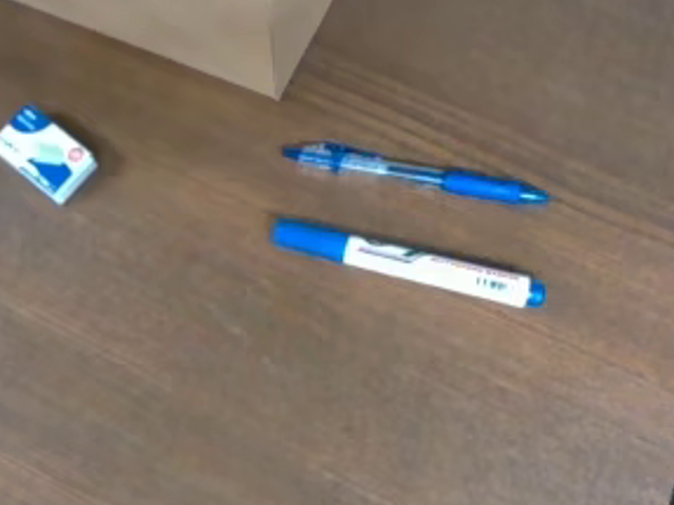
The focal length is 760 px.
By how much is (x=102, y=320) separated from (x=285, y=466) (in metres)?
0.117

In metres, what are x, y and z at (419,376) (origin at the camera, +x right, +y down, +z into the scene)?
(0.040, 0.060, 0.382)

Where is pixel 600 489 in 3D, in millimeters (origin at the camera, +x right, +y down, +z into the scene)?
(122, 109, 367)

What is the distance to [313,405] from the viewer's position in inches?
14.83

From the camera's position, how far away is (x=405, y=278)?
0.397m

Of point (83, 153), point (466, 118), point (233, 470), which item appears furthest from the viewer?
point (466, 118)

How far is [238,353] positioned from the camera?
0.384 m

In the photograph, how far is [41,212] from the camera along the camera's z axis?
1.336ft

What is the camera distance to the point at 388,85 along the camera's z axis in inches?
17.14

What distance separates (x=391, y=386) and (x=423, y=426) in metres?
0.024

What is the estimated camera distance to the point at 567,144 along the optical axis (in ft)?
1.394

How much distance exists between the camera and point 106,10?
412 millimetres

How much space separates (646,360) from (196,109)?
273mm

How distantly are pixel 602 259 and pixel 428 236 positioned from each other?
91 millimetres

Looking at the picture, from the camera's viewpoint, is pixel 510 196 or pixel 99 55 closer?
pixel 510 196

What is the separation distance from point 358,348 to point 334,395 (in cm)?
2.6

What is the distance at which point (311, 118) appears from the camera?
42.8cm

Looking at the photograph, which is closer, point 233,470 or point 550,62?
point 233,470

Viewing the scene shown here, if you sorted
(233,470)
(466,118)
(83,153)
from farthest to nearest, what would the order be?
(466,118), (83,153), (233,470)

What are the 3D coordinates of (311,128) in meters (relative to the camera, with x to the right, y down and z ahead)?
(-0.015, -0.070, 0.426)

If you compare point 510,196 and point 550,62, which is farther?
point 550,62

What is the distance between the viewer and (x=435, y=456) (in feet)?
1.214

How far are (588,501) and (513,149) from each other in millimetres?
182
